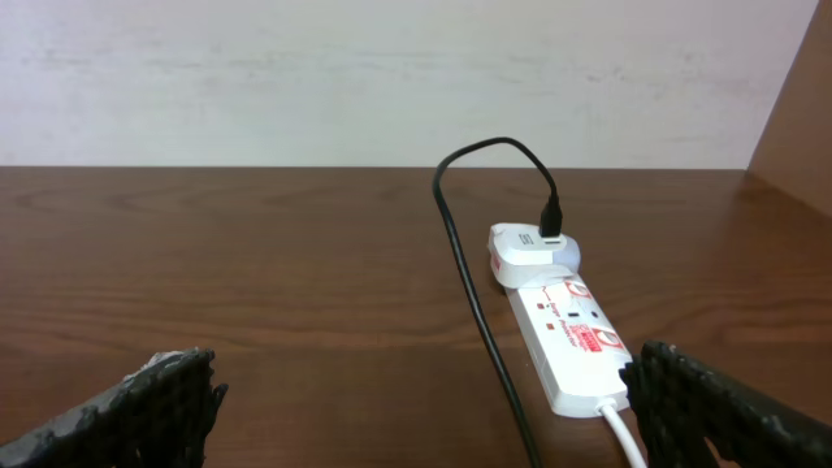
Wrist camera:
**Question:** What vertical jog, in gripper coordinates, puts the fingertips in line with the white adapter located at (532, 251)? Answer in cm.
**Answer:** down by 8.4

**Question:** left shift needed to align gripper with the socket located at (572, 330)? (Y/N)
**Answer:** N

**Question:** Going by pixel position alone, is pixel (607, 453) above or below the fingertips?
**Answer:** below

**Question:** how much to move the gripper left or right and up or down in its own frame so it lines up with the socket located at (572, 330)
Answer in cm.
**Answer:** right by 11.6; down by 12.2

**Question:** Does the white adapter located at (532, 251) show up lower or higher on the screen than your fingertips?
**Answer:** higher

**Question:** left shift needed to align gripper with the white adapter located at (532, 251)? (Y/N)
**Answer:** N

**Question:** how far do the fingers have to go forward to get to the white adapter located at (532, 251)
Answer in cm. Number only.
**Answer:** 23.1

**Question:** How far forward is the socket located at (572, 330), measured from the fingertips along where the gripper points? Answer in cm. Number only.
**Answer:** 17.9

